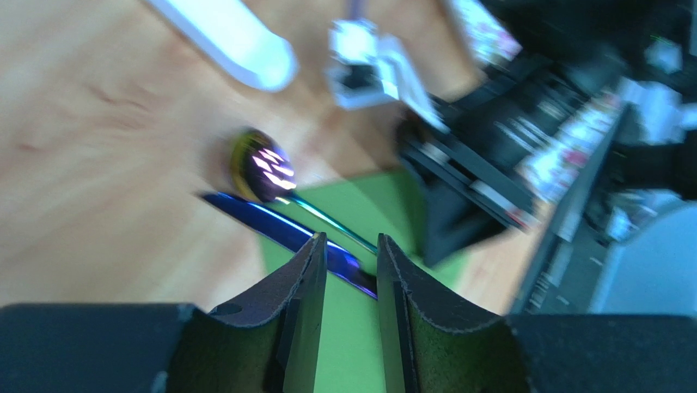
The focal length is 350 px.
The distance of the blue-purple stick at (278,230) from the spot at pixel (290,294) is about 5.9 inches.
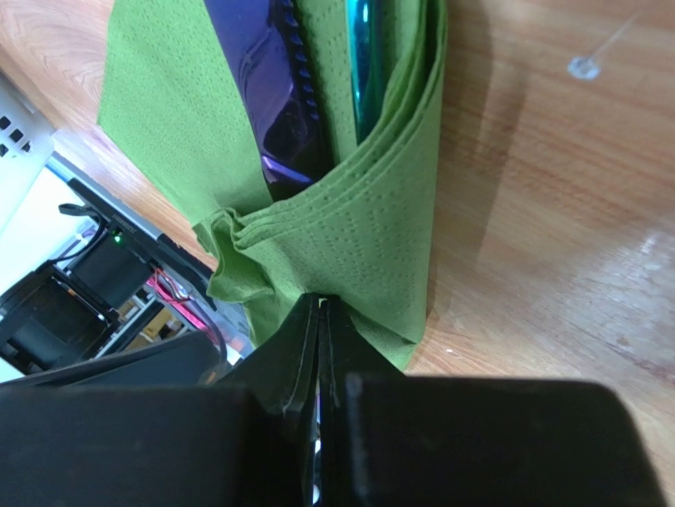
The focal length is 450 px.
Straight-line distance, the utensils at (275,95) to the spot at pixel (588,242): 2.3 inches.
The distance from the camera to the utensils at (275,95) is 3.3 inches.
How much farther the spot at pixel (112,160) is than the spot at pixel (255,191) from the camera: 4.9 inches.
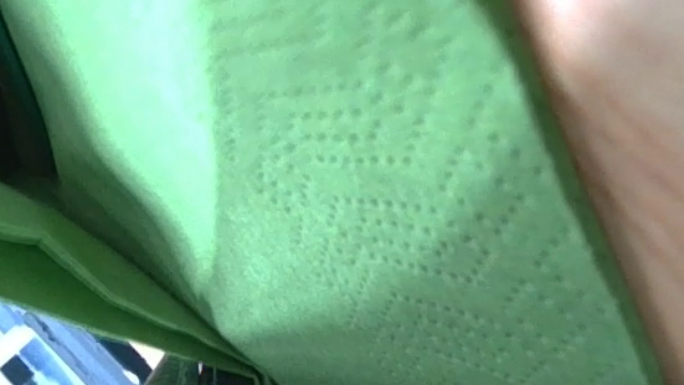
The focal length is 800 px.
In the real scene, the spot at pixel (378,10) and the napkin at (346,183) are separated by 0.7 inches, point to point.
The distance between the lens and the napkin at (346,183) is 2.6 inches.
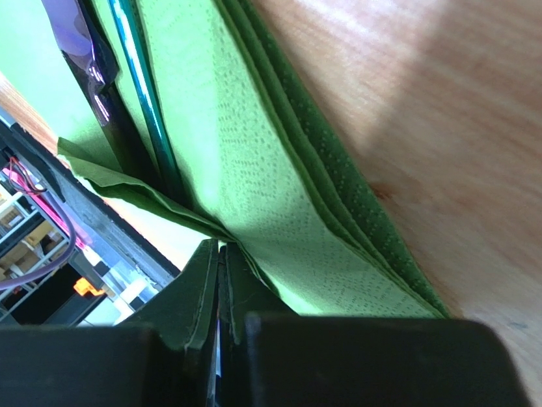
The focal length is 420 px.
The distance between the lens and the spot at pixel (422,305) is 3.3 inches.
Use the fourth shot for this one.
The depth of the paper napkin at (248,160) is 3.2 inches.
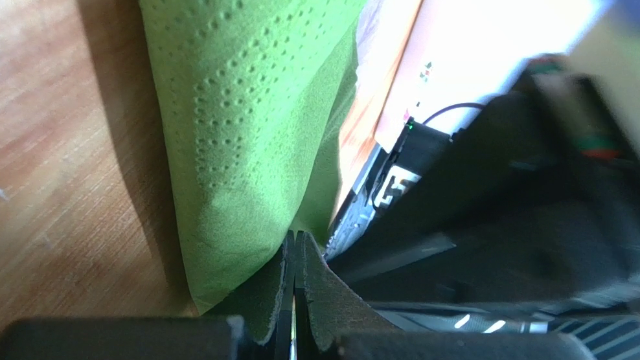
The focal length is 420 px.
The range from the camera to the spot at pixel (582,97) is 4.4 inches.
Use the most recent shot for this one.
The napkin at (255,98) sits 2.4 inches from the camera.
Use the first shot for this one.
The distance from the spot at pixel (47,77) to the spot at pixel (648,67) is 11.4 inches.
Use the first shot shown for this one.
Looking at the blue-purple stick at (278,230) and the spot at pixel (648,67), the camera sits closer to the spot at pixel (648,67).
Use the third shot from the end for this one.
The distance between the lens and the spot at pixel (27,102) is 4.8 inches.
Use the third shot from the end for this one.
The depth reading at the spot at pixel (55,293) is 4.5 inches.
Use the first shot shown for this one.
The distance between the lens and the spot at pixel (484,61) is 13.4 inches.
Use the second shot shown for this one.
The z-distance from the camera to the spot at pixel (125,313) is 16.7 inches.
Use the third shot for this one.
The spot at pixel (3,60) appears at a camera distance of 4.5 inches.
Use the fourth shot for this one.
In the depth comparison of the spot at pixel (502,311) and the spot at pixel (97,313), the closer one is the spot at pixel (502,311).
